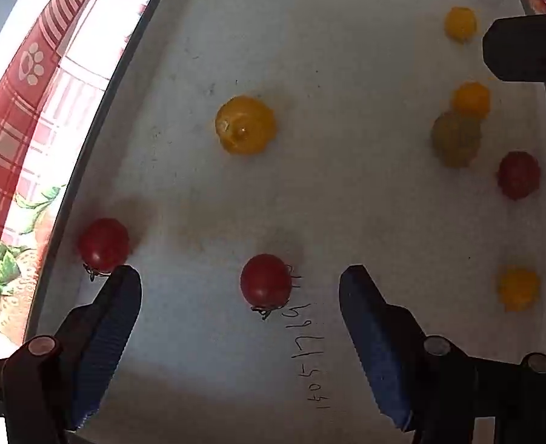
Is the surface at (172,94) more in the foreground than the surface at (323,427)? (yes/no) no
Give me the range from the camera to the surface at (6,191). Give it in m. around 0.128 m
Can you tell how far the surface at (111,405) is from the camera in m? around 0.133 m
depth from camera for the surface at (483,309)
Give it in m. around 0.153 m
